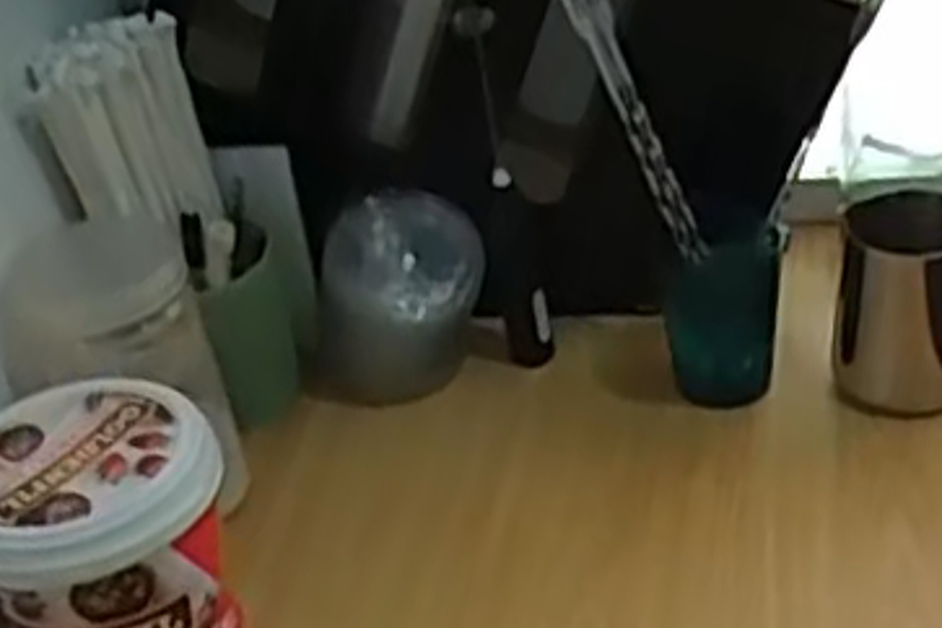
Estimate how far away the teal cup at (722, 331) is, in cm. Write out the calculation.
Opposite edges: (725, 242), (717, 409)
Physical span ≈ 10.0 cm
Span in the image = √((725 - 717)² + (409 - 242)²) = 167 px
Focal length ≈ 1520 px
Distance = focal length × physical span / span in the image = 1520 × 10.0 / 167 = 91.0 cm
